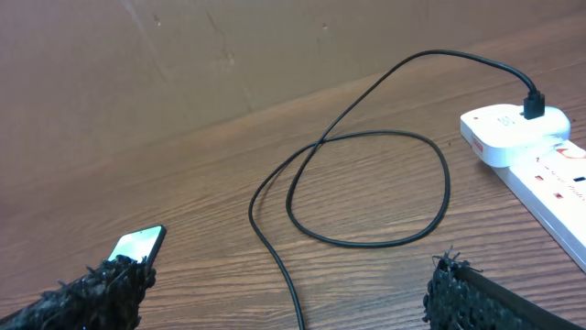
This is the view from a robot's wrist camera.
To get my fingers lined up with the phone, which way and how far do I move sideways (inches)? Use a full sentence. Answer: The arm's lateral step to align the jaws with the phone is 8.1 inches left.
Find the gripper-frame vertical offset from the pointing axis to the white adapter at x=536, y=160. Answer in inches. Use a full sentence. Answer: The up/down offset of the white adapter at x=536, y=160 from the tool axis, in the end effector's frame, is 1.4 inches down.
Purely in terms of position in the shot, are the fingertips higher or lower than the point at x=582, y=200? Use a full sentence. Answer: In the shot, the fingertips appear lower than the point at x=582, y=200.
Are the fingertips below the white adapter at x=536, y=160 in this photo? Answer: Yes.
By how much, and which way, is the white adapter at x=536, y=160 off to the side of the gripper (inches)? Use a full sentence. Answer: The left-right offset of the white adapter at x=536, y=160 with respect to the end effector is 8.7 inches right.
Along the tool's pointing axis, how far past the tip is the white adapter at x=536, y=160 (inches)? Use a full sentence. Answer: Depth-wise, along the approach, the white adapter at x=536, y=160 lies in front of the fingers by 6.7 inches.
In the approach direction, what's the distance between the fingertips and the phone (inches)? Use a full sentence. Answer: In the gripper's forward direction, the gap from the tips to the phone measures 9.7 inches.
